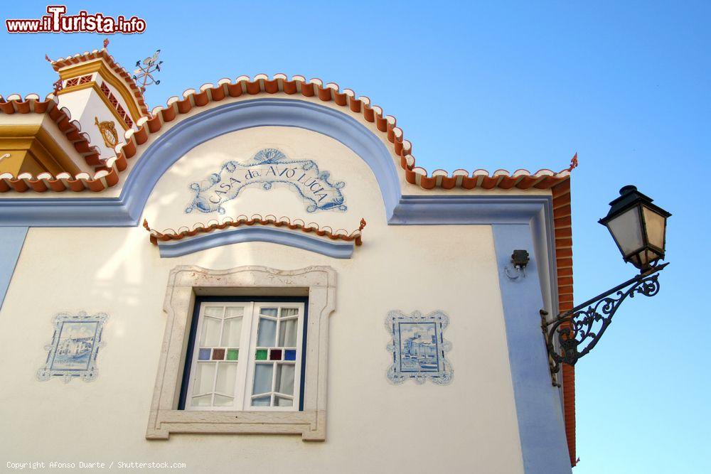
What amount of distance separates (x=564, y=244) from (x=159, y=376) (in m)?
4.17

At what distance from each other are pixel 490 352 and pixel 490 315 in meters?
0.37

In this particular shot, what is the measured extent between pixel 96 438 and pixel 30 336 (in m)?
1.26

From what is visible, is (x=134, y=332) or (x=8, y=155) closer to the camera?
(x=134, y=332)

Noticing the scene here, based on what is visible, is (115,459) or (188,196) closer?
(115,459)

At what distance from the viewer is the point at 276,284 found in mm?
6168

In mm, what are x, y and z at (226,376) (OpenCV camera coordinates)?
(-1108, 1196, 5793)

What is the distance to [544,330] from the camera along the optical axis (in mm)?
5852

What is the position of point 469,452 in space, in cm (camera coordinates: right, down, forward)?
(88, 166, 521)

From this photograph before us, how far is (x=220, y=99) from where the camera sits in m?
7.41

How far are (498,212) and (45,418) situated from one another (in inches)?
174

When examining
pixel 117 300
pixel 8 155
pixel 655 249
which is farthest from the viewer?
pixel 8 155

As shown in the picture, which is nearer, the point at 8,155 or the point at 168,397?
the point at 168,397

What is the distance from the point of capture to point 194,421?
17.6 feet

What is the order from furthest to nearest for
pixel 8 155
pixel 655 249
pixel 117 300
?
1. pixel 8 155
2. pixel 117 300
3. pixel 655 249

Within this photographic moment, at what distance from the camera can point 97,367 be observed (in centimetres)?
576

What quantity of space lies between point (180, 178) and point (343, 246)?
2.04 meters

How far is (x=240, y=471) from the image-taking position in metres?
5.13

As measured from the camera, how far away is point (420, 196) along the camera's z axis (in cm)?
654

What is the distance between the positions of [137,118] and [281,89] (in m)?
6.14

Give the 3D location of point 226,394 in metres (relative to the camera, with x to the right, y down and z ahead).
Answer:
(-1.09, 1.32, 5.69)

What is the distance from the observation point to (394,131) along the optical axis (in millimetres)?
6812

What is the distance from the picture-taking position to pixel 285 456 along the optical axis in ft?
17.0
